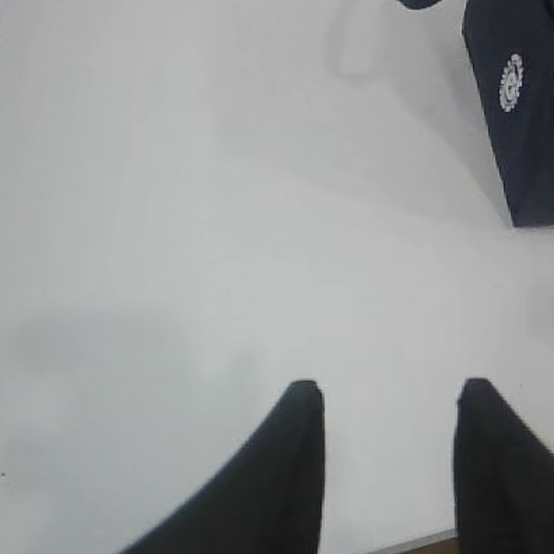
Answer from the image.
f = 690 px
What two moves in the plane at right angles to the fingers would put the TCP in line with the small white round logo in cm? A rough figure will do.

It needs 8 centimeters right and 2 centimeters up.

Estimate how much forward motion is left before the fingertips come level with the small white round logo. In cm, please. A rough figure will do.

34 centimeters forward.

